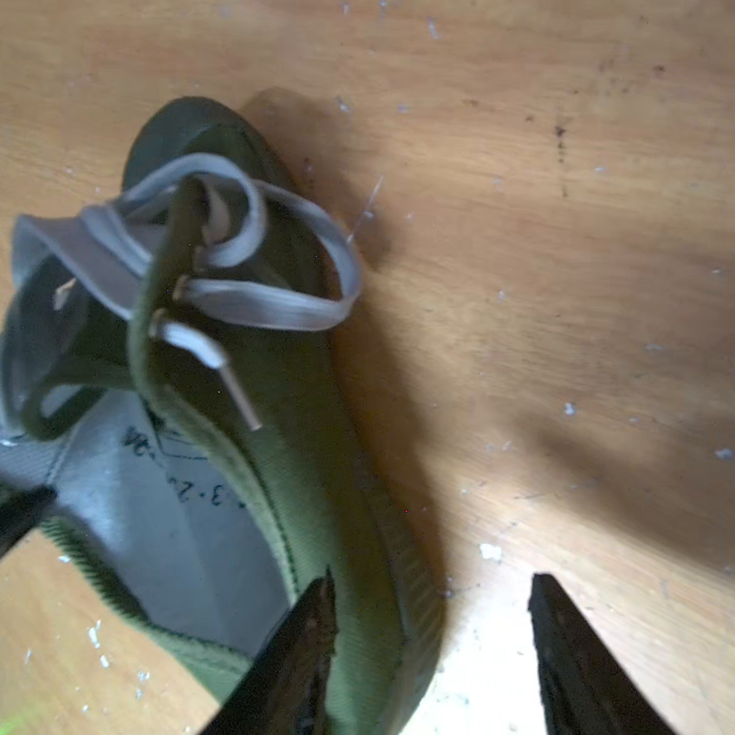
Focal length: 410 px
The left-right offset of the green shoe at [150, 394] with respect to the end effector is 7.5 centimeters left.
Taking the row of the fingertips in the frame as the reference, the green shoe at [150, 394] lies above it.
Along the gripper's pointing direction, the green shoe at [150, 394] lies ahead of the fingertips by 3.5 centimeters.
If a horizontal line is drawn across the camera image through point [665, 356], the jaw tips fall below it.
